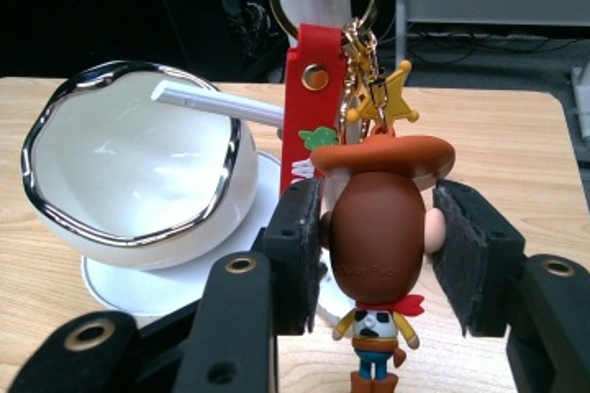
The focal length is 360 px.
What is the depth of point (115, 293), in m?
0.239
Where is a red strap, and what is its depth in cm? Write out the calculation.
Pixel: (308, 105)
Opposite edges: (285, 106), (336, 109)
Size in pixels = √((336 - 285)² + (109 - 106)²) = 51 px
Real size ≈ 1.6 cm
Distance from the camera = focal length × real size / size in pixels = 360 × 1.6 / 51 = 11.3 cm
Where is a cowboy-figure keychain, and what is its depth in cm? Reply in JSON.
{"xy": [377, 246], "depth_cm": 7.5}
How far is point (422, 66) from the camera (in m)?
1.688
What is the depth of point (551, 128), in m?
0.321
